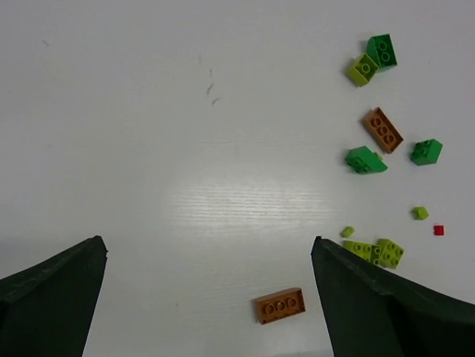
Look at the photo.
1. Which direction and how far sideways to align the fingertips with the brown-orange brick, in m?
0.082 right
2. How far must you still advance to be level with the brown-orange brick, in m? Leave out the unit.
0.116
